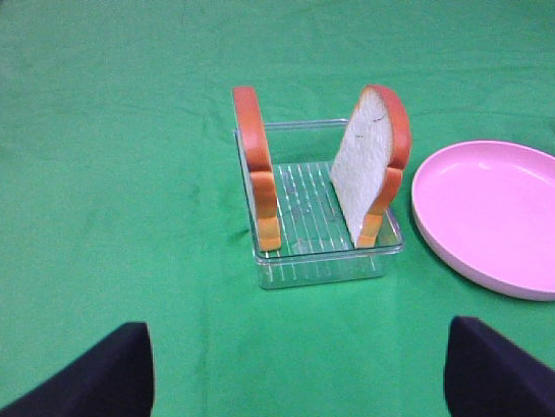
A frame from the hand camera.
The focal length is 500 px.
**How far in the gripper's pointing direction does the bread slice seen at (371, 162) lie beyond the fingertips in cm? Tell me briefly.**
The bread slice seen at (371, 162): 34.3 cm.

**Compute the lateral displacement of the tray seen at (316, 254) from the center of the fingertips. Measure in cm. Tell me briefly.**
2.0 cm to the right, approximately.

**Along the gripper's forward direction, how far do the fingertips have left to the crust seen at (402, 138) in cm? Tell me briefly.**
Still 30.7 cm.

